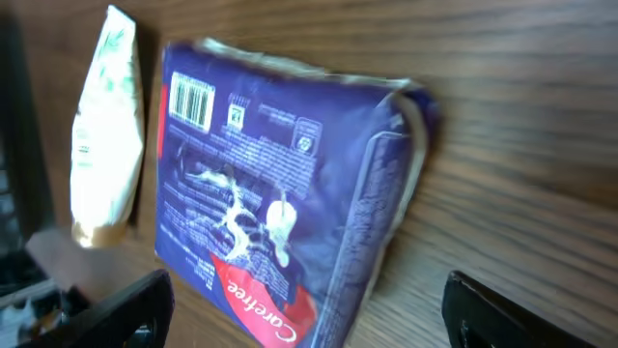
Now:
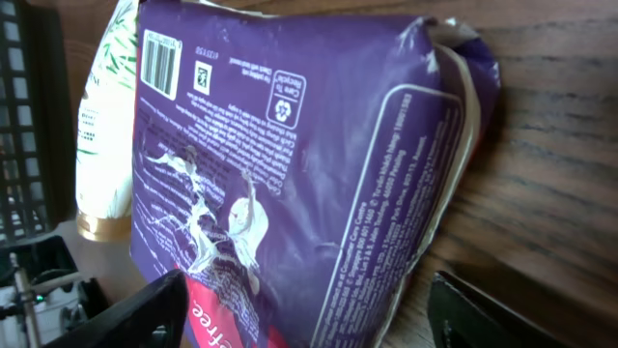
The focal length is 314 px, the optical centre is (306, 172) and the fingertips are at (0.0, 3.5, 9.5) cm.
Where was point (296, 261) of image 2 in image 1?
[319, 240]
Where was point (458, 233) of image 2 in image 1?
[417, 214]
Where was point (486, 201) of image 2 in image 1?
[433, 192]
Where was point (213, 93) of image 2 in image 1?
[246, 127]
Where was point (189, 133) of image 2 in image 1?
[226, 155]
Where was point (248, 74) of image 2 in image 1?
[277, 117]
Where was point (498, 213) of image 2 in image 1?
[441, 199]
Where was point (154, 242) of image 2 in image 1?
[188, 238]
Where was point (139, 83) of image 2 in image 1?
[167, 113]
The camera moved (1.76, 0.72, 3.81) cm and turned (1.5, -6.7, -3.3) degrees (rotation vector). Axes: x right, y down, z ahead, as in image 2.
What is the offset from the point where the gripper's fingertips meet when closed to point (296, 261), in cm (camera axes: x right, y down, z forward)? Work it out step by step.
Match in image 1: (319, 240)
Lens distortion: small
Corrected for the turn = (319, 240) rotated by (-1.5, 6.7, 3.3) degrees = (352, 251)
Parallax in x = 352 − 296 = 56 px
Pixels from centre = 352 − 306 = 46 px
Depth = (focal length × move right − pixels from centre × move ahead) / parallax = (314 × 1.76 − 46 × 3.81) / 56 = (552.64 − 175.26) / 56 = 377.38 / 56 = 6.7 cm
Right of the camera = (x − centre x) × depth / focal length = (296 − 306) × 6.7 / 314 = -0.2 cm
Down from the camera = (y − centre y) × depth / focal length = (261 − 172) × 6.7 / 314 = 1.9 cm
From the fingertips = (right, down, depth) − fingertips = (-0.2, 1.9, 6.7) − (0.0, 3.5, 9.5) = (-0.2, -1.6, -2.8) cm
Would the fingertips close on that exact spot? no
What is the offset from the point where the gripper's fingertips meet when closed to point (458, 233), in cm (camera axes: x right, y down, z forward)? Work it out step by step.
Match in image 1: (417, 214)
Lens distortion: small
Corrected for the turn = (417, 214) rotated by (-1.5, 6.7, 3.3) degrees = (458, 233)
Parallax in x = 458 − 458 = 0 px, too small to triangulate
Depth ≈ 10.1 cm
Right of the camera = (x − centre x) × depth / focal length = (458 − 306) × 10.1 / 314 = 4.9 cm
Down from the camera = (y − centre y) × depth / focal length = (233 − 172) × 10.1 / 314 = 2.0 cm
From the fingertips = (right, down, depth) − fingertips = (4.9, 2.0, 10.1) − (0.0, 3.5, 9.5) = (4.9, -1.5, 0.6) cm
Would the fingertips close on that exact spot? maybe
